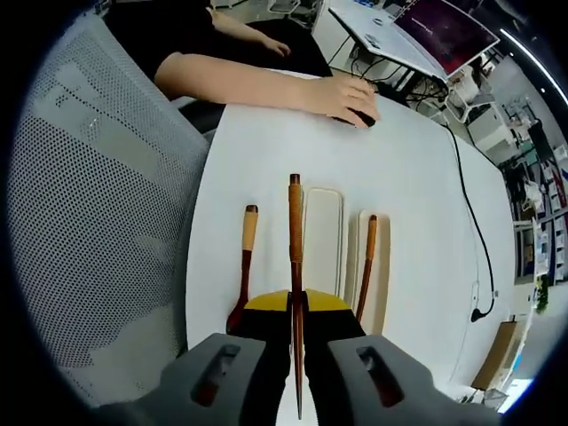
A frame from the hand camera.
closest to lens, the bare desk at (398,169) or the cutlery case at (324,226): the cutlery case
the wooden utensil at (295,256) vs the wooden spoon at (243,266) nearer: the wooden utensil
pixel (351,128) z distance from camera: 300 millimetres
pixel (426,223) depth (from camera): 273 millimetres
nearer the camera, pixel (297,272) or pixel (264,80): pixel (297,272)
